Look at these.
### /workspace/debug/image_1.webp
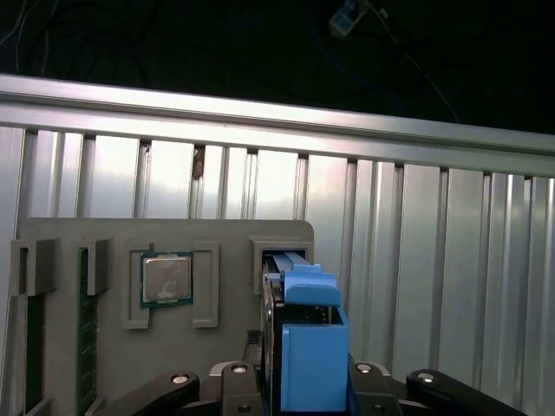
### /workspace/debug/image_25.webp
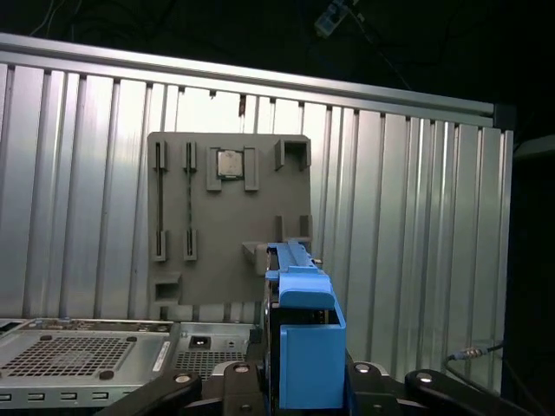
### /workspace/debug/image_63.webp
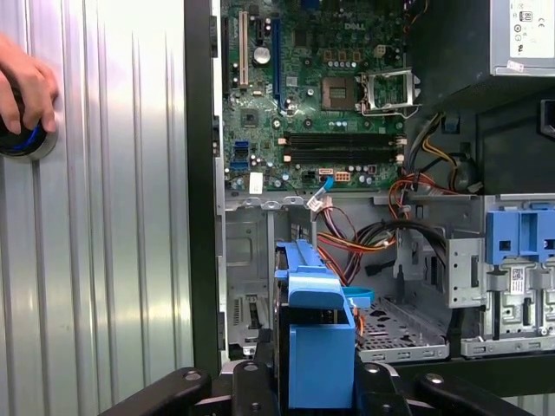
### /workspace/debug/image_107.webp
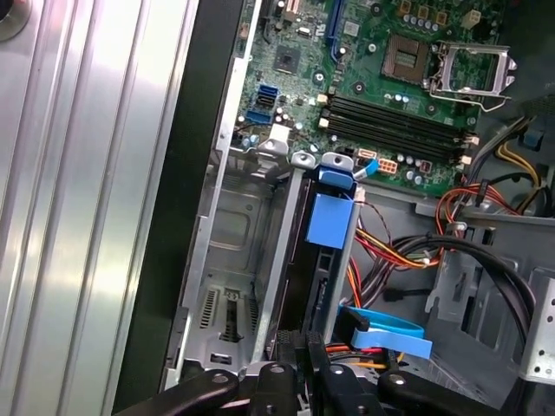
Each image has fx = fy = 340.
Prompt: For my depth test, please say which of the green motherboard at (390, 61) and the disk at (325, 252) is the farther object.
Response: The green motherboard

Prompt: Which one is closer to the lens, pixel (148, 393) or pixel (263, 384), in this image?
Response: Pixel (263, 384)

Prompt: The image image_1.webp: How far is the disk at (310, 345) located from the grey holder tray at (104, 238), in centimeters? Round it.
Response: 19 centimetres

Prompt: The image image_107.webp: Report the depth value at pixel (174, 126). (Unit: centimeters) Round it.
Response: 15 centimetres

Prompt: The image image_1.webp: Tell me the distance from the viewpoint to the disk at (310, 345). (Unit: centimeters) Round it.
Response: 11 centimetres

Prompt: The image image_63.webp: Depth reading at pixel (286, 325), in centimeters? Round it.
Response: 11 centimetres

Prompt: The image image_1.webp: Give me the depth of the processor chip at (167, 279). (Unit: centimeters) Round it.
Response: 24 centimetres

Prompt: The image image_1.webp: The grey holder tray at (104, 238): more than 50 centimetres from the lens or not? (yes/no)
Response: No

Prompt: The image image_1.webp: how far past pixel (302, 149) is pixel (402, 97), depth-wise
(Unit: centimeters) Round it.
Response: 89 centimetres

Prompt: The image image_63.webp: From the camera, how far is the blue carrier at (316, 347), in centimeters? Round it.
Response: 10 centimetres

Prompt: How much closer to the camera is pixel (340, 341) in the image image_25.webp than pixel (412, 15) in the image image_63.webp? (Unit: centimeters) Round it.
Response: 31 centimetres

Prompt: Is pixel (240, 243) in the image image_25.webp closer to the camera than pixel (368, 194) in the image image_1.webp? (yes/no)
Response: No

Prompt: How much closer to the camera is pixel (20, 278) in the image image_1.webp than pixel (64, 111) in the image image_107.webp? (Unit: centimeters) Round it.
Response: 10 centimetres

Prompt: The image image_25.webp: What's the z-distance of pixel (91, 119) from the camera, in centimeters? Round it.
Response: 42 centimetres

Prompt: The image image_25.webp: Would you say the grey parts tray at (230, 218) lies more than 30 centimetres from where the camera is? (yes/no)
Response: Yes

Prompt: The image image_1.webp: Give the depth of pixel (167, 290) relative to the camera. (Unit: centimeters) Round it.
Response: 24 centimetres

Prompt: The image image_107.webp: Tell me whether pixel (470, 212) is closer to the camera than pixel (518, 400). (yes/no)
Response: No

